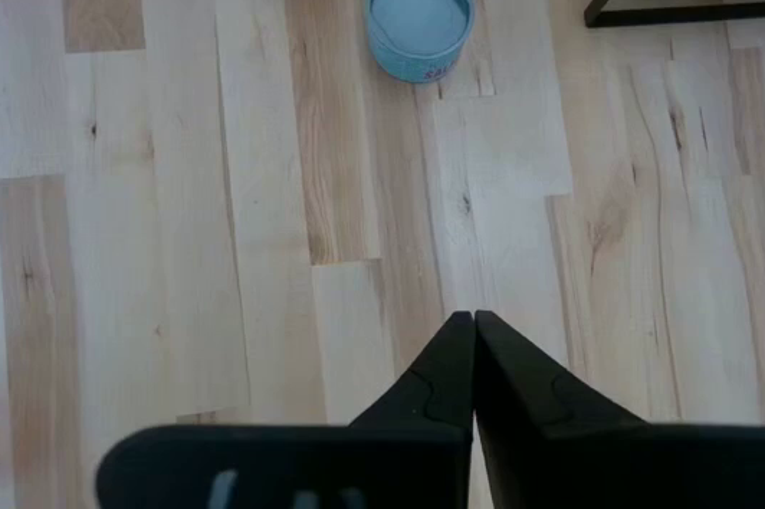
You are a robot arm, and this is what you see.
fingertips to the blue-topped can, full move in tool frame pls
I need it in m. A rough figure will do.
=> left: 0.02, up: 0.09, forward: 0.22
